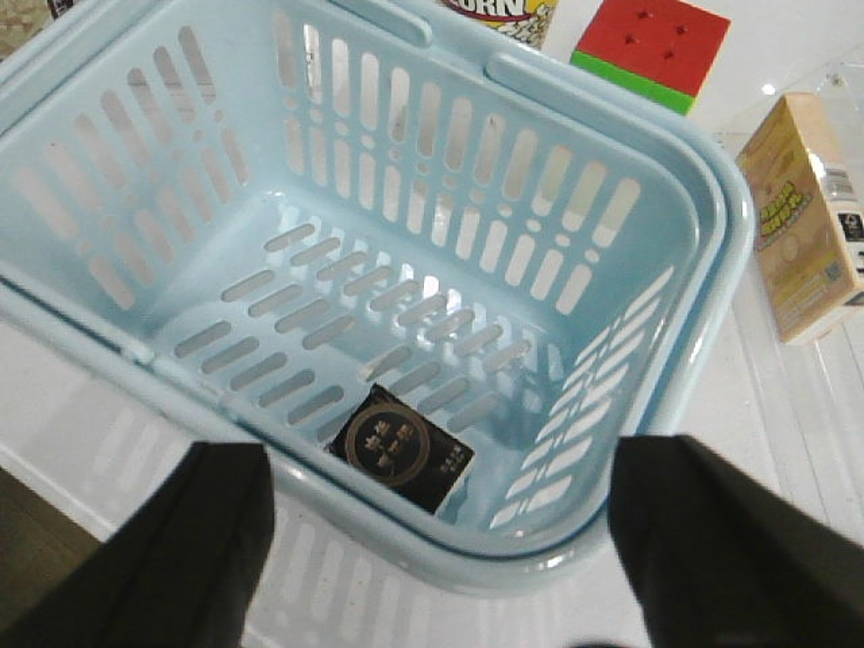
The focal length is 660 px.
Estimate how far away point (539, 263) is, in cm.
40.9
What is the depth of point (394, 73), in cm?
35.3
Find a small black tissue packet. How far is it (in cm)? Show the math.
Position in the image: (388, 442)
Edges: (351, 416), (454, 487)
Apparent size = sqrt((454 - 351)**2 + (487 - 416)**2) = 125 px
Actual size ~ 7.1 cm
Distance = focal length * actual size / apparent size = 660 * 7.1 / 125 = 37.5 cm
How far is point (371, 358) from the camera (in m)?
0.432
